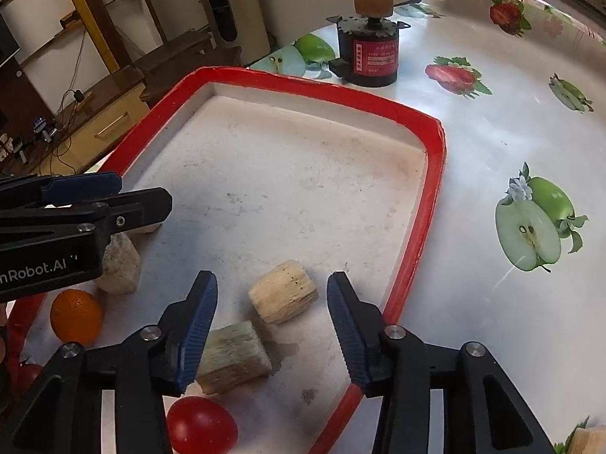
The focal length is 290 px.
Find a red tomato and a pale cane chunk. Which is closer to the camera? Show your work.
Red tomato: pixel (201, 427), depth ≈ 8.8 cm
Pale cane chunk: pixel (283, 297), depth ≈ 12.2 cm
Comparison: 8.8 < 12.2
Answer: red tomato
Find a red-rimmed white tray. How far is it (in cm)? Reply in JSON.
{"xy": [433, 182], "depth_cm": 13.8}
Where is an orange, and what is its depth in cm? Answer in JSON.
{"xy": [76, 316], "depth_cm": 12.5}
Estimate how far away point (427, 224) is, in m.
0.120
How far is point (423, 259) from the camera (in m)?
0.140
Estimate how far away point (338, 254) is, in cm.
14.8
